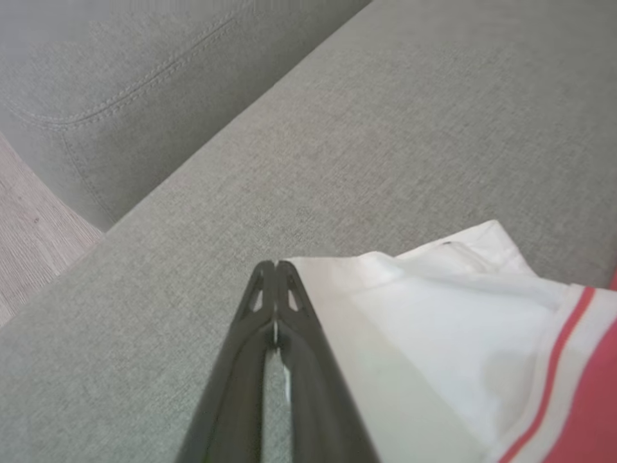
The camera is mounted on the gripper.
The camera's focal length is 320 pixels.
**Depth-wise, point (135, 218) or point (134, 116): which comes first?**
Point (135, 218).

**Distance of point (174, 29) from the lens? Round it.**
10 inches.

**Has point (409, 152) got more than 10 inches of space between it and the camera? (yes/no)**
No.

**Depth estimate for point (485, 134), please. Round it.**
7 inches.

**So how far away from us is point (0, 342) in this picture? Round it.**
6 inches.

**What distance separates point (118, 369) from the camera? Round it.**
6 inches.

